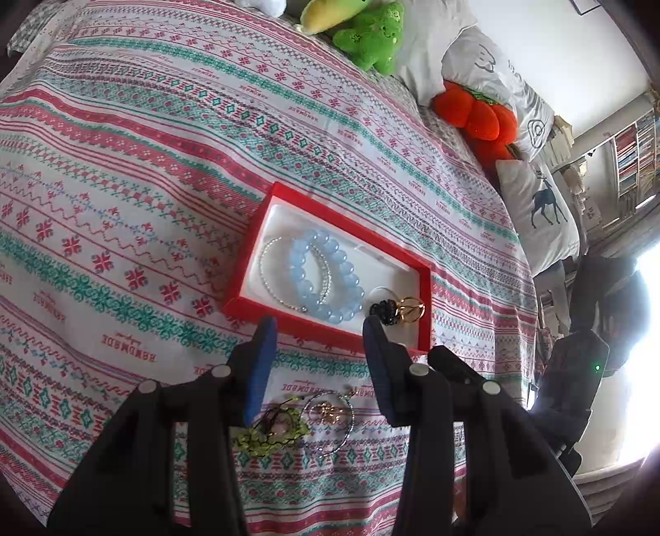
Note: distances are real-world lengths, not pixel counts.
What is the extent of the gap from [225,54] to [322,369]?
0.39m

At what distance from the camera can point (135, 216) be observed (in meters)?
0.15

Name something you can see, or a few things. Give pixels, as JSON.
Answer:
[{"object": "thin silver bangle", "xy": [272, 267]}]

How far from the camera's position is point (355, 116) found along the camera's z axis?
1.055 ft

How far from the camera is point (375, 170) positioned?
332 millimetres

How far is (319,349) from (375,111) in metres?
0.35

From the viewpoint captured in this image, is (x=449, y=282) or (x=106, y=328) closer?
(x=106, y=328)

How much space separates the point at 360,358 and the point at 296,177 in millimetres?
190

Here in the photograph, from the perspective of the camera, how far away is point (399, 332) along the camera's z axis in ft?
0.73

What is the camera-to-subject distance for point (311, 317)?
177 millimetres

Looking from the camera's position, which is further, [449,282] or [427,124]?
[427,124]

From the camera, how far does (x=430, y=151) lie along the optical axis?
15.92 inches

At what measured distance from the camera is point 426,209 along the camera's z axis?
387 millimetres

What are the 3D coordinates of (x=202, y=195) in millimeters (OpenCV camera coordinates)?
(-97, -54, 192)

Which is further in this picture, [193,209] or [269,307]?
[193,209]

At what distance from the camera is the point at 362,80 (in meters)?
0.35

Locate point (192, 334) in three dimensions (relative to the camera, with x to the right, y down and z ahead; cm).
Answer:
(-9.0, 5.4, 16.1)

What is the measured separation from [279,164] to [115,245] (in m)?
0.17
